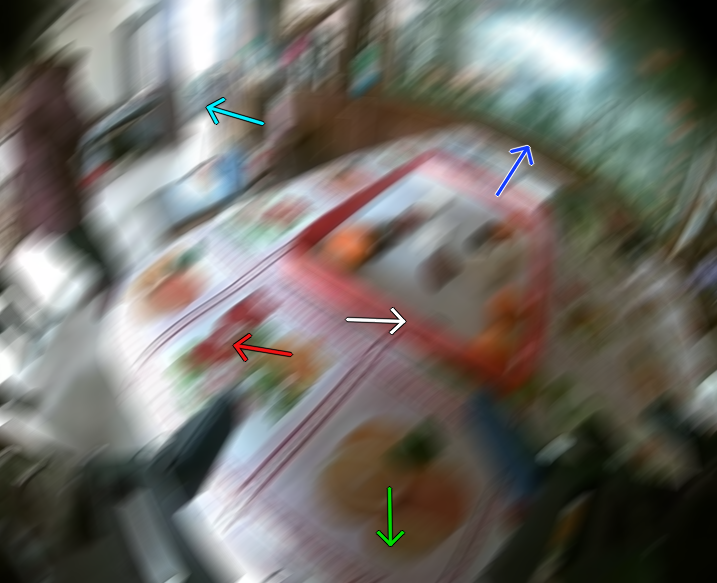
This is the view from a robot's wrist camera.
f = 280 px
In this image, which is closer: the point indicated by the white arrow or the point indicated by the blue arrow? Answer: The point indicated by the white arrow.
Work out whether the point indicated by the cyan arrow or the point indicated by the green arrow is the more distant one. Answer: The point indicated by the cyan arrow.
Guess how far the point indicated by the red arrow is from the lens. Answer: Approximately 174mm.
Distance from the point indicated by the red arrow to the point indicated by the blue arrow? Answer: Approximately 1367mm.
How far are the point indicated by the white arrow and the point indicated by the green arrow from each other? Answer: Approximately 136mm.
